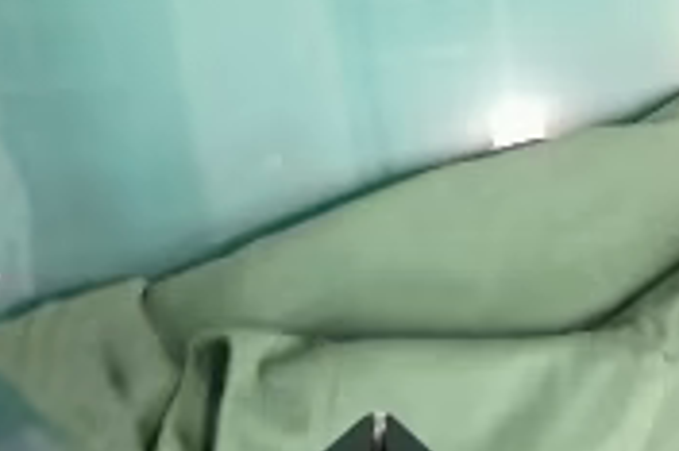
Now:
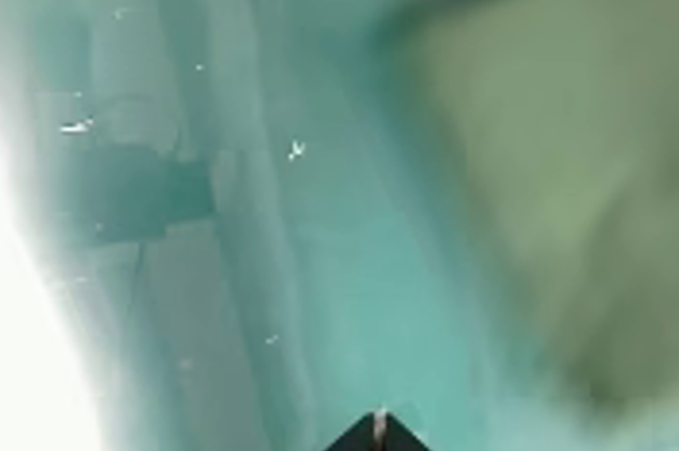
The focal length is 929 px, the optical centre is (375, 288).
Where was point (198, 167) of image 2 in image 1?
out of view
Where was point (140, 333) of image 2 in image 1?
out of view
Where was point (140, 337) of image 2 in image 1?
out of view
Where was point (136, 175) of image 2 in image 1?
out of view
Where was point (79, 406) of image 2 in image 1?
out of view
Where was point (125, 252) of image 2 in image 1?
out of view
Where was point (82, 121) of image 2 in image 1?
out of view
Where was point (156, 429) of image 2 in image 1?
out of view
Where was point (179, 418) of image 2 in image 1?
out of view
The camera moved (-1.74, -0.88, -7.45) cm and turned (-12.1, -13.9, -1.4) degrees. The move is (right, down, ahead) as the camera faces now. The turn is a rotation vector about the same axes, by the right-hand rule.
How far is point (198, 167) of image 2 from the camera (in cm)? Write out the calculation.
In image 1: out of view, so can't triangulate
Depth by eye ≈ 34.3 cm
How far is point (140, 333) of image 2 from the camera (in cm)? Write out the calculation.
In image 1: out of view, so can't triangulate
Depth by eye ≈ 35.1 cm
